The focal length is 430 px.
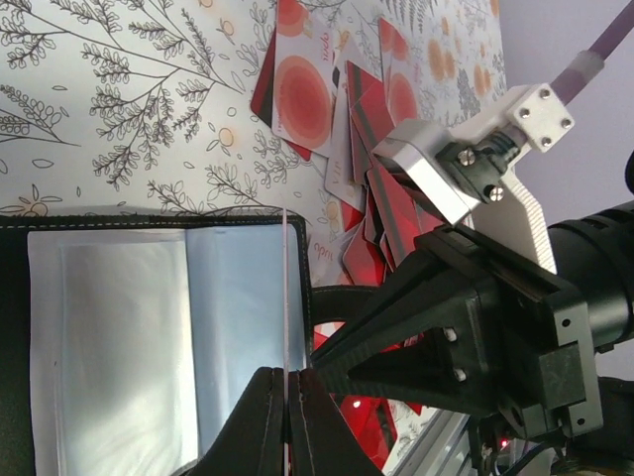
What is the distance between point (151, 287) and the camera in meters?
0.16

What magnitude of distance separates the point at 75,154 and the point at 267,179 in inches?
3.96

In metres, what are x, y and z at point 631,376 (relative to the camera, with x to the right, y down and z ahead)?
(0.498, 0.220, 0.723)

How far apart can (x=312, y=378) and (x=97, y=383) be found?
0.317ft

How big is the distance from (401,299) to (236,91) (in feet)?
0.42

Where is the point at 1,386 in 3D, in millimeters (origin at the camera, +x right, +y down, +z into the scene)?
(-94, 44, 119)

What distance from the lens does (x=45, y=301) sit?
12.5cm

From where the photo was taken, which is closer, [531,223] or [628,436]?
[531,223]

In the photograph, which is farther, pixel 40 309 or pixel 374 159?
pixel 374 159

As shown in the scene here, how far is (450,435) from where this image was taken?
1.348 feet

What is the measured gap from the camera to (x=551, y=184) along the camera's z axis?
727mm

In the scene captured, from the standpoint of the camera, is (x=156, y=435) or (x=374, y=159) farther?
(x=374, y=159)

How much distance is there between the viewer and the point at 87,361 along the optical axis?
0.14m

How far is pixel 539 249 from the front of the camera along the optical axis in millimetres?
177

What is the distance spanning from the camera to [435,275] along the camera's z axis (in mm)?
207

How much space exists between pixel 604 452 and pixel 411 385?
0.35 meters

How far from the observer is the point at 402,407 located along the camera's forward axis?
33.8 cm

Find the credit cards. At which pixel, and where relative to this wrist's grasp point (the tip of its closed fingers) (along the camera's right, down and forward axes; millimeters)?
[303,94], offset (-2, -118, 157)
